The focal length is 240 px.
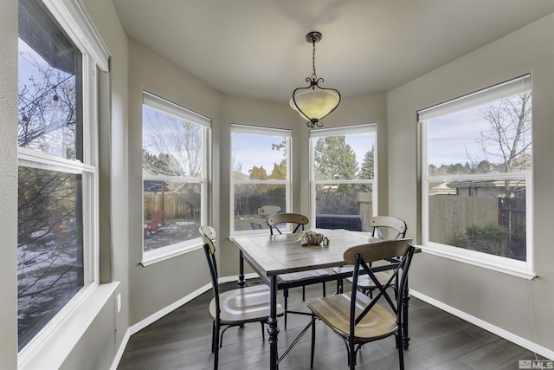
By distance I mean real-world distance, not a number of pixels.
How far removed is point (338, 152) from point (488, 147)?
176 cm

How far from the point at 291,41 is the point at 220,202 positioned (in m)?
2.14

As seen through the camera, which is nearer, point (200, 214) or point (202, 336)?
point (202, 336)

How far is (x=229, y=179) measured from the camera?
3.44 m

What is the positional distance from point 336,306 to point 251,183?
7.36 ft

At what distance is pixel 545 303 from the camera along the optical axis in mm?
1927

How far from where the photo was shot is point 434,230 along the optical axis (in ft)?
9.59

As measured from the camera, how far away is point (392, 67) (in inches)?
107

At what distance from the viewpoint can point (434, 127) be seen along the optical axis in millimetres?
2916

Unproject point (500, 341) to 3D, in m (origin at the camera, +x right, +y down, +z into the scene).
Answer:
(1.91, 1.34, 2.09)

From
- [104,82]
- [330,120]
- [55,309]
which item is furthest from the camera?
[330,120]

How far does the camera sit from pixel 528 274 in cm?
201

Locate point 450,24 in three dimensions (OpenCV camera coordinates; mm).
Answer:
(1414, -1304, 1990)

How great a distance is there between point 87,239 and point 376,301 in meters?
1.87

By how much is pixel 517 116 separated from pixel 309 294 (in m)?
2.75

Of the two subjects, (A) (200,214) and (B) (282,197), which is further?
(B) (282,197)

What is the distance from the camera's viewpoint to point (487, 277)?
7.48ft

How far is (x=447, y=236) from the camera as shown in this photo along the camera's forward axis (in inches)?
109

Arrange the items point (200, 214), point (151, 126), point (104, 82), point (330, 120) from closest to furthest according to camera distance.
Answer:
point (104, 82), point (151, 126), point (200, 214), point (330, 120)

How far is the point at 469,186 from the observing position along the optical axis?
2.57m

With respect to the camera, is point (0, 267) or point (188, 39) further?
point (188, 39)

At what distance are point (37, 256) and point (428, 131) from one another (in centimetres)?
361

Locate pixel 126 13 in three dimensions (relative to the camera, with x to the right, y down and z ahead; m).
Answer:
(-1.15, -1.31, 1.86)
